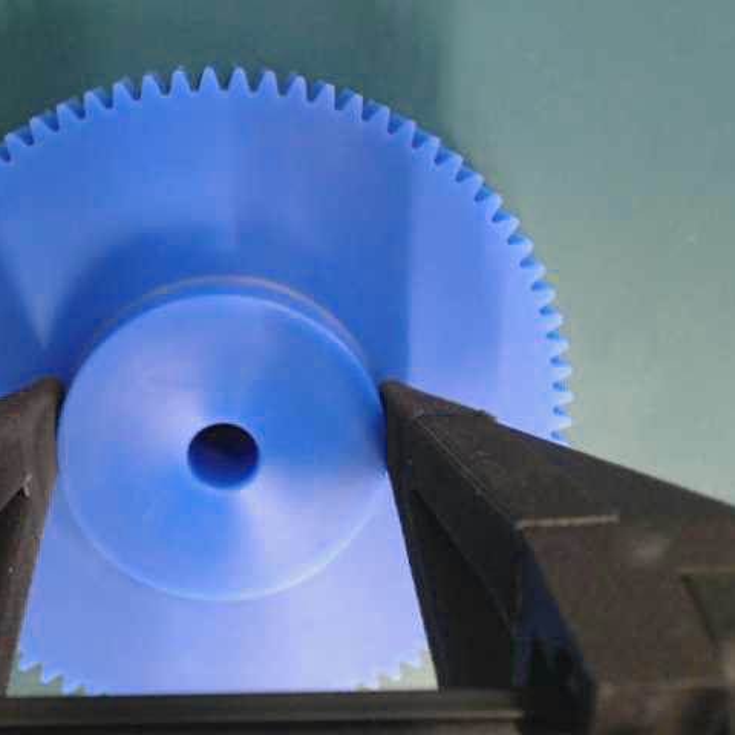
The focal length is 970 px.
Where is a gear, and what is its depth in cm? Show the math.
Position in the image: (228, 256)
Edges: (50, 112), (415, 660)
Span in pixels = sqrt((415 - 50)^2 + (660 - 112)^2) = 658 px
Physical span ≈ 11.9 cm
Depth = focal length * physical span / span in pixels = 970 * 11.9 / 658 = 17.5 cm
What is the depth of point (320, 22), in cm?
16.5
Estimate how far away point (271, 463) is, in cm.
16.3
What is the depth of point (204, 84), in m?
0.156
